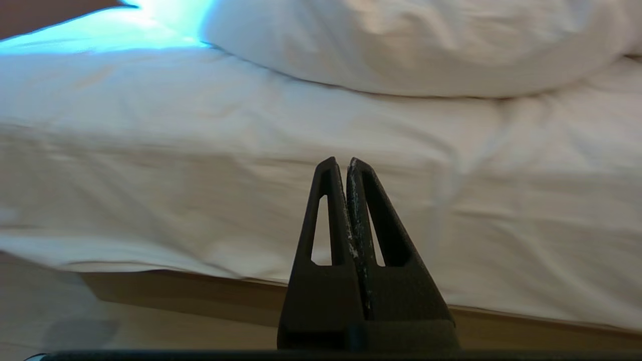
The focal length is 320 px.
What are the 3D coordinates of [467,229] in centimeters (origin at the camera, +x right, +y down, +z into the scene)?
(18.1, 6.0, 40.3)

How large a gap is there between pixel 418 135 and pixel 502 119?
0.11 metres

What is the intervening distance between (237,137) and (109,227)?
0.29 m

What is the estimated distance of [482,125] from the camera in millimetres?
391

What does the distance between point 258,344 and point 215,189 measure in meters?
0.46

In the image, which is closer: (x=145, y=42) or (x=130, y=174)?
(x=130, y=174)

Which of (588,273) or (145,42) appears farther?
(145,42)

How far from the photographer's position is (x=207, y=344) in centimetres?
73.4

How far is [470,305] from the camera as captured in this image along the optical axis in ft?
1.52

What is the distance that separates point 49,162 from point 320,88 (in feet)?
1.34

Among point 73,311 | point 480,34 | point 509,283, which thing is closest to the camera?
point 480,34

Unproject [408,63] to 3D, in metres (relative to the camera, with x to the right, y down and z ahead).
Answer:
(0.099, -0.134, 0.367)

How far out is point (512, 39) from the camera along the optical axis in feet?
1.13

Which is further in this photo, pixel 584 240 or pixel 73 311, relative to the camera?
pixel 73 311

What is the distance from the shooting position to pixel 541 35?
340 mm

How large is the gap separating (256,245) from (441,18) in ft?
1.24

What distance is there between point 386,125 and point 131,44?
21.89 inches

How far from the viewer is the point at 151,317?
79.3 cm

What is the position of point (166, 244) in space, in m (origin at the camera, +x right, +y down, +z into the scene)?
(-0.244, 0.099, 0.510)

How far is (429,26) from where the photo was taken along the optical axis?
1.126 ft

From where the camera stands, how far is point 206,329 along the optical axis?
2.521 ft

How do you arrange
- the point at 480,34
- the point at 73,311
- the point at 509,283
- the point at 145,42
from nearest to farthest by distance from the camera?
1. the point at 480,34
2. the point at 509,283
3. the point at 145,42
4. the point at 73,311

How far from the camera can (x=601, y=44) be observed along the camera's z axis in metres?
0.38
